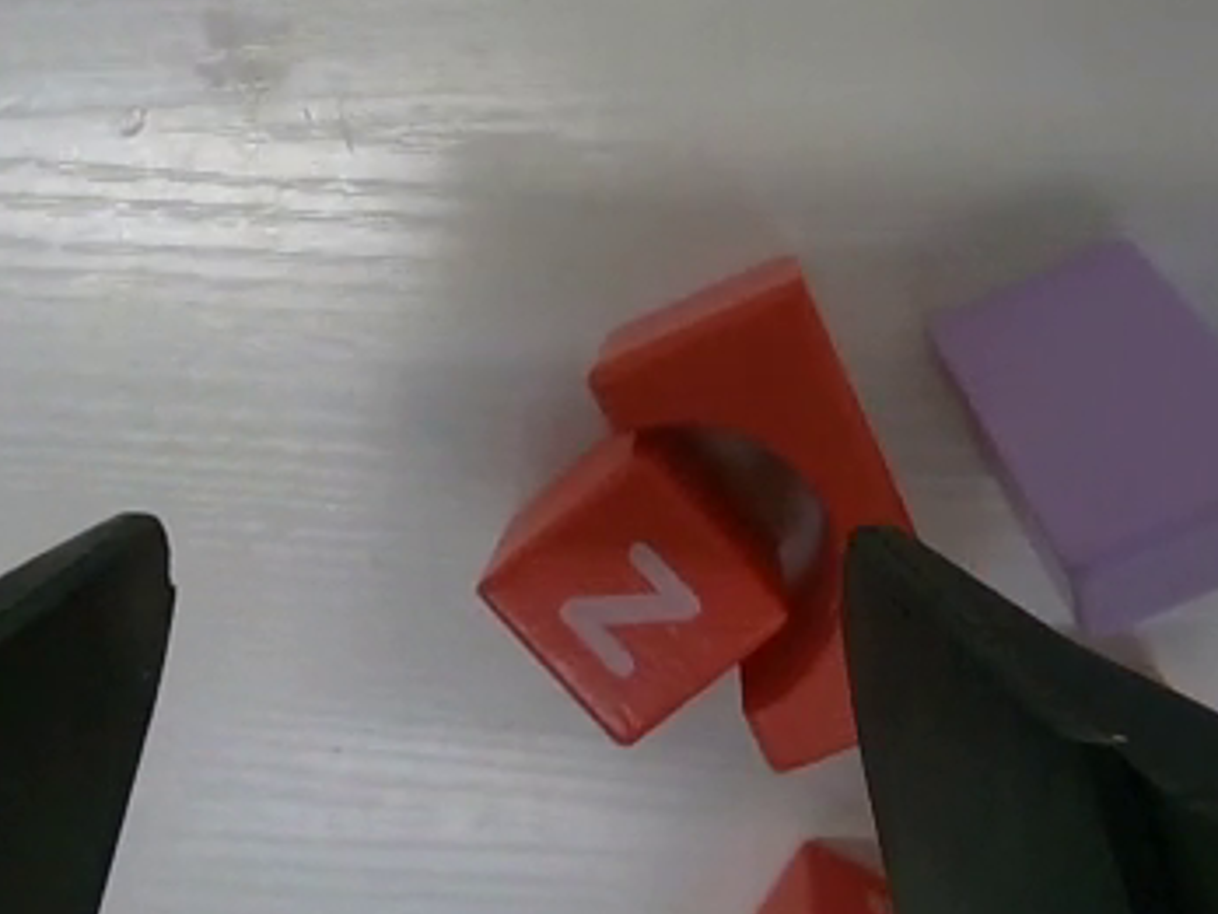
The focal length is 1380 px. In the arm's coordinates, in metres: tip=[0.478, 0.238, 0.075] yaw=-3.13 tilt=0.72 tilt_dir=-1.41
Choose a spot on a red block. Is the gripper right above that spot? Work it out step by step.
Red block: at (736, 358)
Going straight down, the gripper lands at: (556, 459)
Gap right in the picture ~ 0.024 m
Gap up in the picture ~ 0.018 m
Picture right, in the arm's axes = (cos(yaw), sin(yaw)) = (cos(-3.13), sin(-3.13)) = (-1.000, -0.012)
Picture up, in the arm's axes = (-sin(yaw), cos(yaw)) = (0.012, -1.000)
Move = gap right * picture right + gap up * picture up = 0.024 * (-1.000, -0.012) + 0.018 * (0.012, -1.000) = (-0.024, -0.018) m
Goal = tip + move = (0.478, 0.238) + (-0.024, -0.018) = (0.454, 0.220) m
Length of the move = sqrt((-0.024)**2 + (-0.018)**2) = 0.030 m
Lined up (within 0.02 m)? 0.030 >= 0.02, so no
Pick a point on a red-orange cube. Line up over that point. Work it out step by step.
Red-orange cube: at (635, 579)
Going straight down, the gripper lands at: (556, 459)
Gap right in the picture ~ 0.013 m
Gap up in the picture ~ -0.011 m
Picture right, in the arm's axes = (cos(yaw), sin(yaw)) = (cos(-3.13), sin(-3.13)) = (-1.000, -0.012)
Picture up, in the arm's axes = (-sin(yaw), cos(yaw)) = (0.012, -1.000)
Move = gap right * picture right + gap up * picture up = 0.013 * (-1.000, -0.012) + (-0.011) * (0.012, -1.000) = (-0.013, 0.011) m
Goal = tip + move = (0.478, 0.238) + (-0.013, 0.011) = (0.465, 0.249) m
Length of the move = sqrt((-0.013)**2 + 0.011**2) = 0.017 m
Lined up already (within 0.02 m)? 0.017 < 0.02, so yes
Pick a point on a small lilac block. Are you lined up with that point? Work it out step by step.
Small lilac block: at (1163, 481)
Going straight down, the gripper lands at: (556, 459)
Gap right in the picture ~ 0.072 m
Gap up in the picture ~ 0.006 m
Picture right, in the arm's axes = (cos(yaw), sin(yaw)) = (cos(-3.13), sin(-3.13)) = (-1.000, -0.012)
Picture up, in the arm's axes = (-sin(yaw), cos(yaw)) = (0.012, -1.000)
Move = gap right * picture right + gap up * picture up = 0.072 * (-1.000, -0.012) + 0.006 * (0.012, -1.000) = (-0.072, -0.007) m
Goal = tip + move = (0.478, 0.238) + (-0.072, -0.007) = (0.406, 0.231) m
Length of the move = sqrt((-0.072)**2 + (-0.007)**2) = 0.072 m
Lined up (within 0.02 m)? 0.072 >= 0.02, so no
